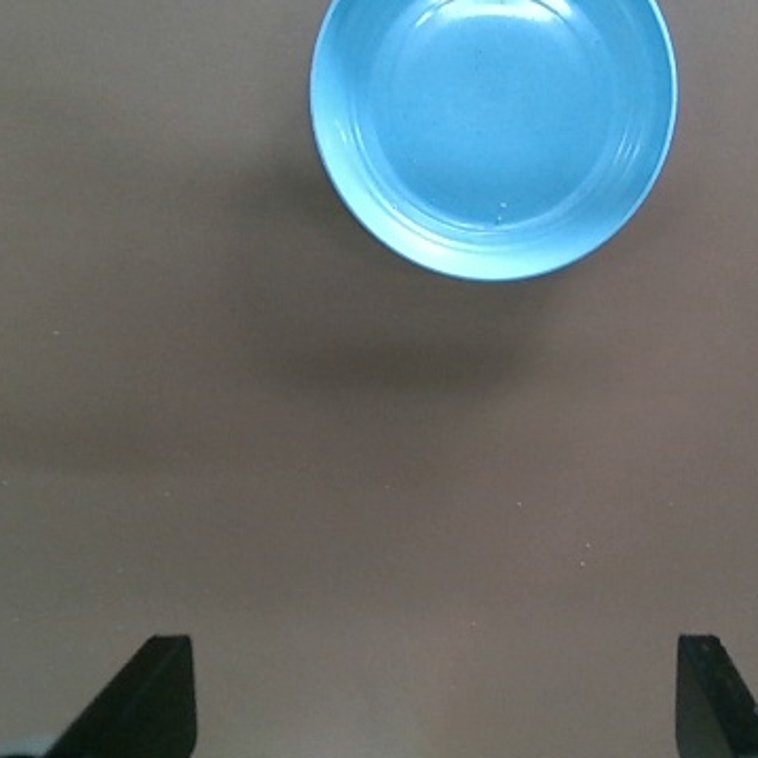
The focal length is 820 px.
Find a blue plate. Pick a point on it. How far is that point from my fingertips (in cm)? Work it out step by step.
Where the fingertips would meet: at (439, 652), depth ≈ 16.4 cm
Blue plate: at (495, 68), depth ≈ 45.6 cm
Forward = object depth − fingertip depth = 45.6 − 16.4 = 29.2 cm
Right of the fingertips ≈ 1.3 cm
Down from the fingertips ≈ -21.5 cm
Straight-line distance = √(forward² + right² + down²) = √(29.2² + 1.3² + (-21.5)²) = 36.3 cm
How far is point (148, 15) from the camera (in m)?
0.439
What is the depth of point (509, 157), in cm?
47.4
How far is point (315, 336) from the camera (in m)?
0.513
